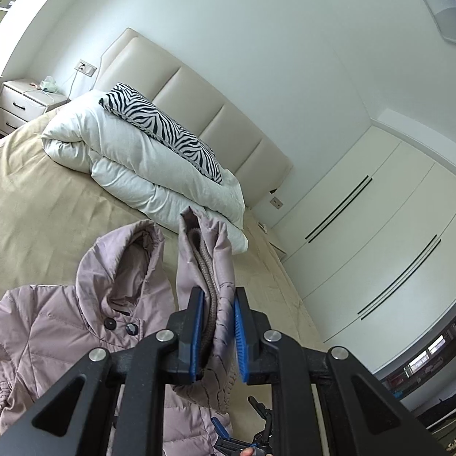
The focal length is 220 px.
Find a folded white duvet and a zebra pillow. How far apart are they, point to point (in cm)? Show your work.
Folded white duvet: pixel (143, 164), depth ≈ 72.0 cm
Zebra pillow: pixel (161, 126), depth ≈ 71.8 cm
Difference across the image ≈ 15.7 cm
Depth difference = 72.0 - 71.8 = 0.2 cm
Straight-line distance = sqrt(difference across the image^2 + depth difference^2) = sqrt(15.7^2 + 0.2^2) = 15.7 cm
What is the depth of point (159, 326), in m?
0.450
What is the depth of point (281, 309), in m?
1.029
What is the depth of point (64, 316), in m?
0.317
